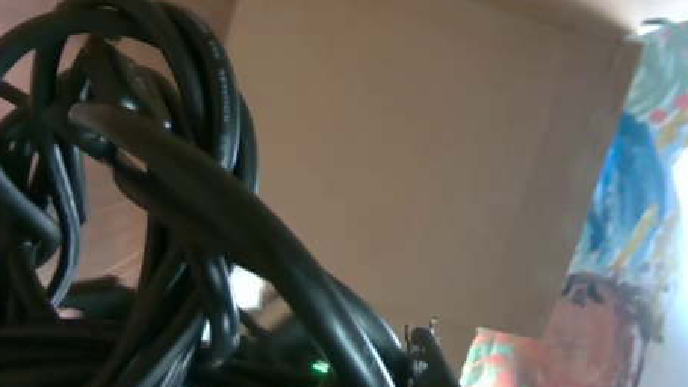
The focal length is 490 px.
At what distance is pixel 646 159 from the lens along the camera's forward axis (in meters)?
2.296

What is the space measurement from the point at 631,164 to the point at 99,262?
238.3 cm

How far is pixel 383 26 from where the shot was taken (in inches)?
35.96

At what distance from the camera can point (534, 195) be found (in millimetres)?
948

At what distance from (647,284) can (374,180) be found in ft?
6.938

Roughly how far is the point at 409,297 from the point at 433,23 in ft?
1.792

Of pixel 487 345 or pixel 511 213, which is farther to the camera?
pixel 487 345

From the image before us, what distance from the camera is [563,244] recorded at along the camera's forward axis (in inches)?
37.76

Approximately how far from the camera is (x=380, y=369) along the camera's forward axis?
0.076 m

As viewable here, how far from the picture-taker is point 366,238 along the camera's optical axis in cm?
99.1

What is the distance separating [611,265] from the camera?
7.824ft

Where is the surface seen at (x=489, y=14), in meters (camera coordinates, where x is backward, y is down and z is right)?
(-0.892, -0.339, 0.275)

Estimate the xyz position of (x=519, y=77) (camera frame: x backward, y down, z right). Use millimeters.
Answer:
(-910, -223, 339)

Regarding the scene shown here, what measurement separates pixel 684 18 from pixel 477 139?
39.6 cm

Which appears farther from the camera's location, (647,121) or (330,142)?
(647,121)

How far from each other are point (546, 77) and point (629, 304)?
2.009m

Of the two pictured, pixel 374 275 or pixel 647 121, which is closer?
pixel 374 275

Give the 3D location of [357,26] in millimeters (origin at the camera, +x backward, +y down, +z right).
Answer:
(-918, -316, 27)

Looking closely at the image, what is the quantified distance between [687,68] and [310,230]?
223.7cm

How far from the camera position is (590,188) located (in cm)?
93.5

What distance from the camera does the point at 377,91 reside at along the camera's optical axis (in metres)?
0.937
